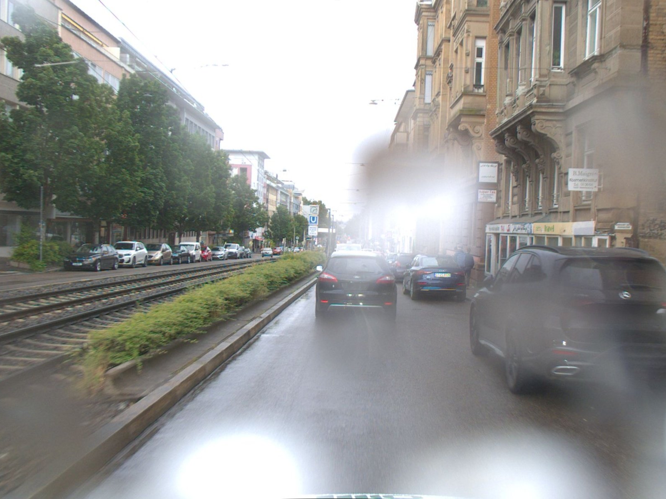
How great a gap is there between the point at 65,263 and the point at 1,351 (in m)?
29.8

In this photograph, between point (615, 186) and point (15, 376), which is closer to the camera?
point (15, 376)

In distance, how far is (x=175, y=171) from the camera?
58.1 metres

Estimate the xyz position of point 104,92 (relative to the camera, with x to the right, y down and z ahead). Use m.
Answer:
(-14.93, -9.79, 43.98)

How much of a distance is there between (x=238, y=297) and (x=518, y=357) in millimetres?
7593

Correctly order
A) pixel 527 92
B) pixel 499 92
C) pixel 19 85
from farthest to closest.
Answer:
pixel 19 85
pixel 499 92
pixel 527 92

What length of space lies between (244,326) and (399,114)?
65119mm

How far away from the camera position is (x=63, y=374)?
7.77m

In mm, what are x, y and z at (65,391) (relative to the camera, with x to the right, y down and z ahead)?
(-2479, 1260, 6246)

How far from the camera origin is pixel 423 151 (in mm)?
51296

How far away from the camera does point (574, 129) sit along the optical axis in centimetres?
1807

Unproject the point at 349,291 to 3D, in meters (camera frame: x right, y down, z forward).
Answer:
(0.34, 0.82, 13.79)

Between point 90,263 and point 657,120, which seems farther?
point 90,263

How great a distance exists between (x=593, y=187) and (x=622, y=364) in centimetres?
1057

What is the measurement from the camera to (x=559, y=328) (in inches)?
267

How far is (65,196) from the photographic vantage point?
42030mm

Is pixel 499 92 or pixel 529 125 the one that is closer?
pixel 529 125

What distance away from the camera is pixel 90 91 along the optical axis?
1432 inches

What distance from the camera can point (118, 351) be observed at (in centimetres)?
702

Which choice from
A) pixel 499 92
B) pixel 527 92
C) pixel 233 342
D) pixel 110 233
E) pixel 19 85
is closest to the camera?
pixel 233 342

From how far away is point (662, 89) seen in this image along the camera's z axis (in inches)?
598

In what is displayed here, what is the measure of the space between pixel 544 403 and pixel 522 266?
2077mm

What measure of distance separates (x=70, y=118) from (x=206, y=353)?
103 ft
